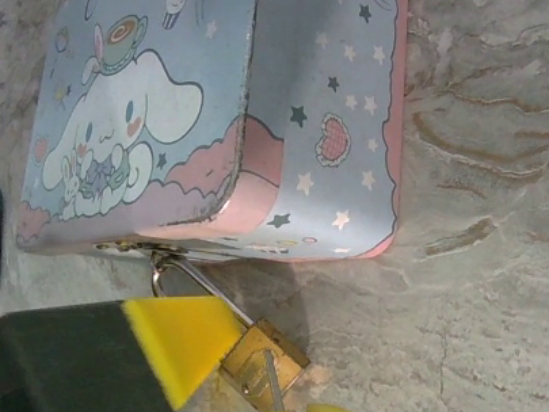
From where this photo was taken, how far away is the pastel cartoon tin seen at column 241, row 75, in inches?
~5.6 in
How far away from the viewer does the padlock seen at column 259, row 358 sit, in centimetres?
~19.2 cm
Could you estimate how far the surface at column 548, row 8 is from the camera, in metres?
~0.161 m
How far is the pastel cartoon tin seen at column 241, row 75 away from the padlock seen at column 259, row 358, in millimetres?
~104 mm
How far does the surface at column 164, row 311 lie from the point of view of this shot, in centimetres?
~17.3 cm
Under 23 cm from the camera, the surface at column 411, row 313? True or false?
true
